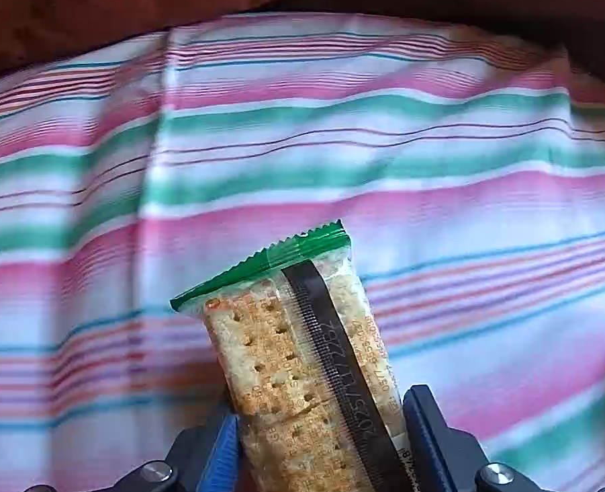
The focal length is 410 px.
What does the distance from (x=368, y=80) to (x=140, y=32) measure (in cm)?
16.2

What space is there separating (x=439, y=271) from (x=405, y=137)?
8.2 centimetres

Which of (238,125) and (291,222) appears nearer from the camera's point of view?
(291,222)

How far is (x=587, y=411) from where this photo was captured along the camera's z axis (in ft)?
0.465

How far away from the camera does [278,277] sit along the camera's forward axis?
11.4 centimetres

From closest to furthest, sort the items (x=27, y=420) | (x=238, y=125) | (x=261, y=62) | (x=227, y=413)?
(x=227, y=413)
(x=27, y=420)
(x=238, y=125)
(x=261, y=62)

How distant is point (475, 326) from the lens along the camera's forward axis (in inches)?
6.35

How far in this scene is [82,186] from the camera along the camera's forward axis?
0.190 m

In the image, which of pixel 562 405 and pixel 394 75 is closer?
pixel 562 405

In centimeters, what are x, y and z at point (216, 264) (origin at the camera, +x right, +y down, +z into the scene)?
(-3.5, 0.7, 16.4)

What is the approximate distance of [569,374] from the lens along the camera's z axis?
151 millimetres

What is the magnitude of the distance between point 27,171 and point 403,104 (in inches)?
8.63

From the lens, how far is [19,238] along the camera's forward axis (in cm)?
16.9

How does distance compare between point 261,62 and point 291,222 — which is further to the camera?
point 261,62

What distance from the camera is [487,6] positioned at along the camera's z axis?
287mm

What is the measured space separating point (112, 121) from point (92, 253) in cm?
9.0

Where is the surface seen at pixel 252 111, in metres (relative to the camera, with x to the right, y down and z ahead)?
(-0.027, -0.073, 0.216)

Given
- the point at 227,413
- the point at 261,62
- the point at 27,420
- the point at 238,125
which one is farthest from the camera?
the point at 261,62

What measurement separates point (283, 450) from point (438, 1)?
0.351 m

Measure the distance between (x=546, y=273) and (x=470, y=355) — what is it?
0.222 feet

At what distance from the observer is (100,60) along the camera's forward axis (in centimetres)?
24.4

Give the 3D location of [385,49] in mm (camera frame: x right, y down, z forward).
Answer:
(56, -141, 266)

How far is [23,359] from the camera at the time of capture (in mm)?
140
